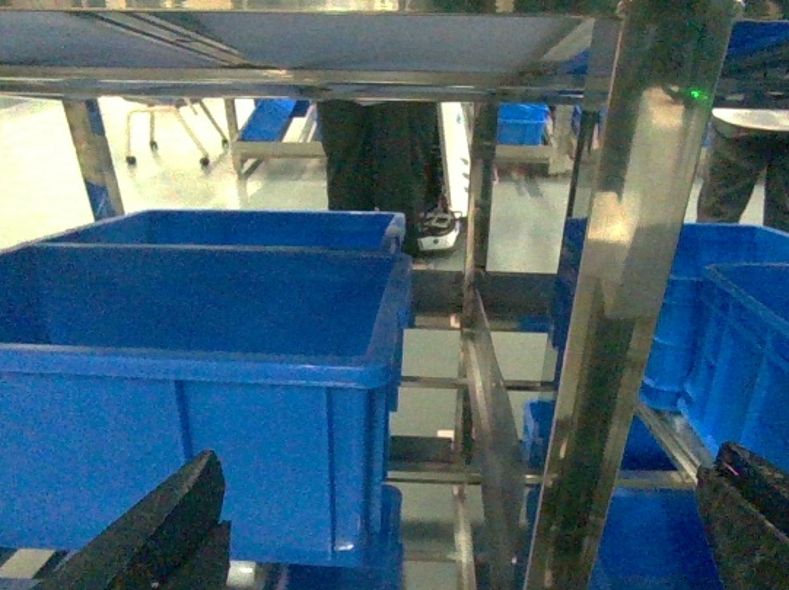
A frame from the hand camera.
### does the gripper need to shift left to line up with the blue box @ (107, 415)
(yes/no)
Yes

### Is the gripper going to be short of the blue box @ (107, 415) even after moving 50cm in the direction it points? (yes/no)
No

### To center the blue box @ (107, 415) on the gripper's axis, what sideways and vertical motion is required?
21.8cm left; 18.7cm down

